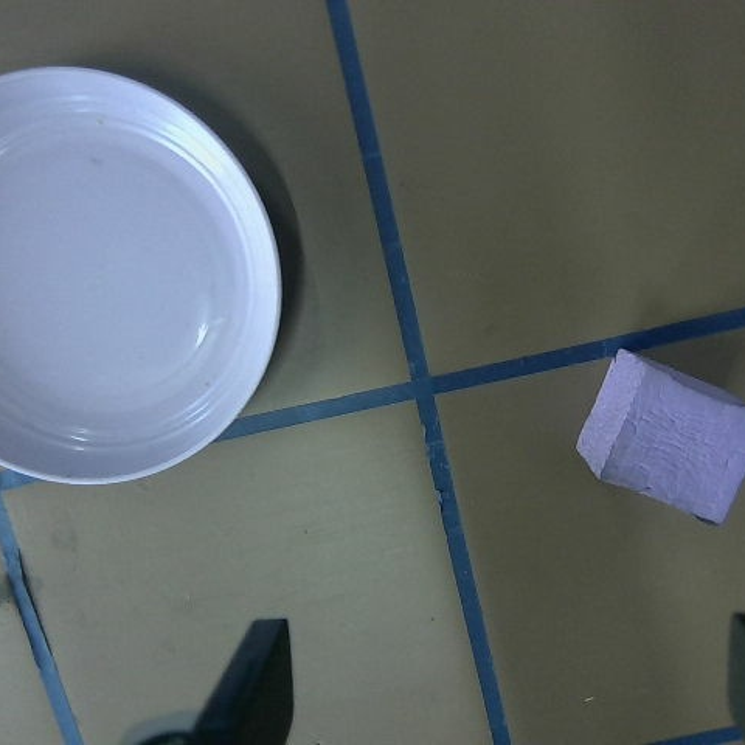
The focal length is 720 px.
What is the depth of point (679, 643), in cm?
40.0
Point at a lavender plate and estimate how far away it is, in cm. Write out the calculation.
Position in the image: (103, 272)
Endpoints: (114, 75), (114, 481)
Size in pixels = 481 - 75 = 406 px
True size ~ 19.3 cm
Distance = focal length * true size / size in pixels = 720 * 19.3 / 406 = 34.2 cm
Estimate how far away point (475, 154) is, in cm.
35.7
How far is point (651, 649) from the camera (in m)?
0.401
